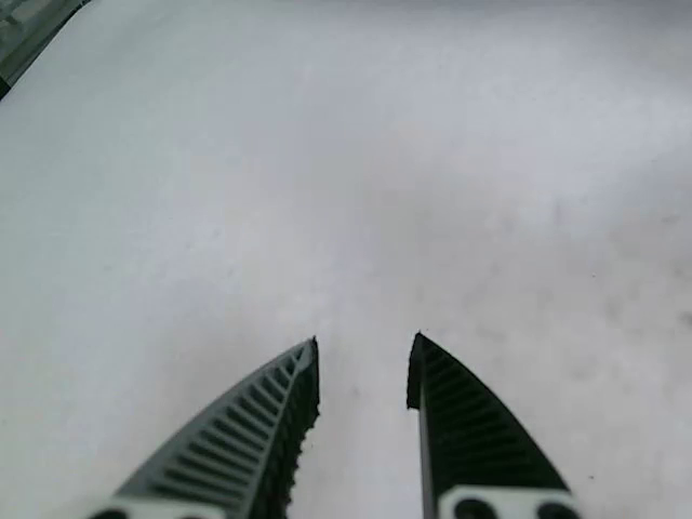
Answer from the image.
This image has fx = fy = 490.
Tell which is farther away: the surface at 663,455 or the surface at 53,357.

the surface at 53,357

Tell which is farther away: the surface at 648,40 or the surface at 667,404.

the surface at 648,40

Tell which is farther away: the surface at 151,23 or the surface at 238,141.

the surface at 151,23

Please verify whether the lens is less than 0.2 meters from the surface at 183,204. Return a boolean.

false

